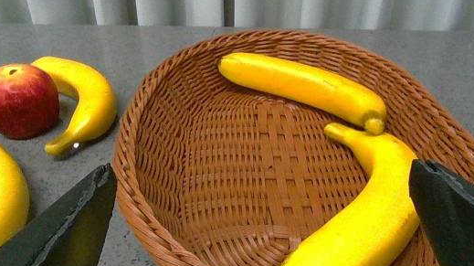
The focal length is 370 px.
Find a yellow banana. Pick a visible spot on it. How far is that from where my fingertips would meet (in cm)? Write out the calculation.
Where the fingertips would meet: at (250, 171), depth ≈ 10.0 cm
Yellow banana: at (316, 87), depth ≈ 36.2 cm
Ahead = object depth - fingertip depth = 36.2 - 10.0 = 26.2 cm
Right of the fingertips ≈ 8.6 cm
Down from the fingertips ≈ -2.5 cm
Total distance = √(ahead² + right² + down²) = √(26.2² + 8.6² + (-2.5)²) = 27.7 cm
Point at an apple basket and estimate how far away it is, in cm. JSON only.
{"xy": [231, 174], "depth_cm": 30.3}
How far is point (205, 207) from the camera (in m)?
0.272
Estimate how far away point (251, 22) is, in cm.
64.9
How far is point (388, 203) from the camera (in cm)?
22.7
